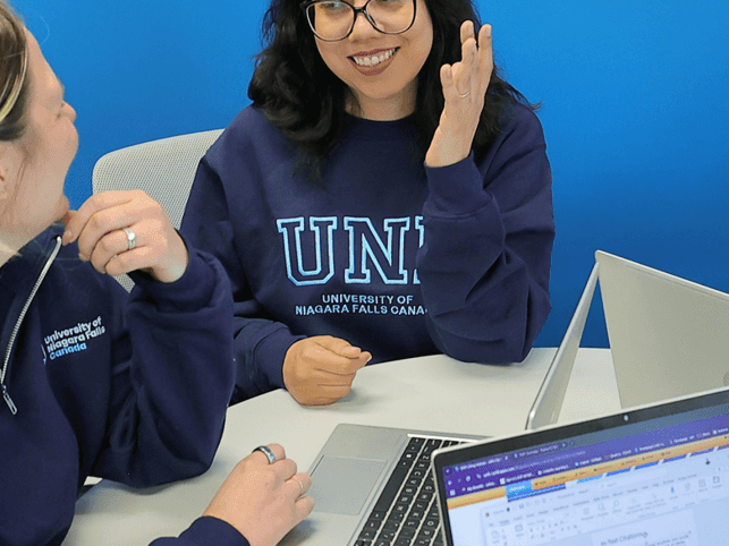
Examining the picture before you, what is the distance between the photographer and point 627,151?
107 inches

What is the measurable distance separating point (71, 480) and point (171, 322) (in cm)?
23

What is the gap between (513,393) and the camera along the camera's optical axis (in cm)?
183

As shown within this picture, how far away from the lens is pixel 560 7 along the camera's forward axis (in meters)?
2.61

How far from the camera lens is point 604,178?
8.97 feet

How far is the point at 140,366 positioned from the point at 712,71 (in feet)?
4.84

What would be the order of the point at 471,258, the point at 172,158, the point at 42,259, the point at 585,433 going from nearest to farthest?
the point at 585,433 < the point at 42,259 < the point at 471,258 < the point at 172,158

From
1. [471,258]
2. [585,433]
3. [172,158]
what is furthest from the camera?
[172,158]

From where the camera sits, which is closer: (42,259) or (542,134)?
(42,259)

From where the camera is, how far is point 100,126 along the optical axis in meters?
2.80

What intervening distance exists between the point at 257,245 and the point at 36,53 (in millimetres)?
795

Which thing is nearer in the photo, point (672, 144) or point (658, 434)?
point (658, 434)

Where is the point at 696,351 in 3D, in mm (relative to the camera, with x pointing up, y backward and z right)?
(-87, -1419, 365)

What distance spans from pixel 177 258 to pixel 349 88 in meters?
0.66

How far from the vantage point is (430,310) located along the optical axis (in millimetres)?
1948

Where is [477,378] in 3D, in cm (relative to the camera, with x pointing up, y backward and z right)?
(-15, -189, 16)

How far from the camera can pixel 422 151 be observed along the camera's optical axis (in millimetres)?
2119

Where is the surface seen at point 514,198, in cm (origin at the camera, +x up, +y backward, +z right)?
(12, -205, 24)

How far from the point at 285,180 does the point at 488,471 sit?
1.09 meters

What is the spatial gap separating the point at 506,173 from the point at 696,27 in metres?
0.78

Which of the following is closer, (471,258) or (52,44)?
(471,258)

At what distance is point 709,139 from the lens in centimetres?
268

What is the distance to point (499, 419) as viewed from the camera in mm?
1748
